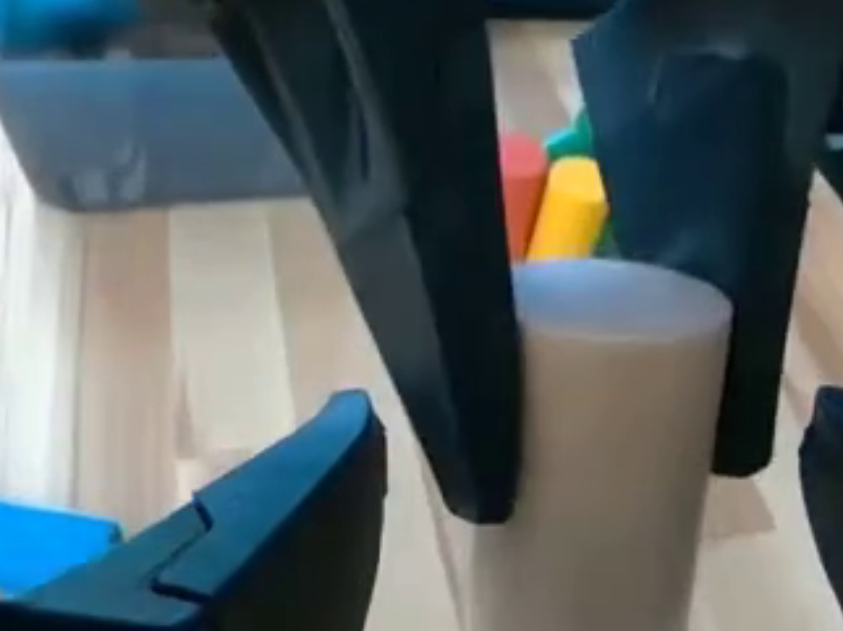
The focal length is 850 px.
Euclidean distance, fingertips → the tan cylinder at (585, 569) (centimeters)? About 1.8cm
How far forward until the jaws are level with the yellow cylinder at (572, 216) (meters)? About 0.249m
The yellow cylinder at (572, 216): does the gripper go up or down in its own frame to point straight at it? Down
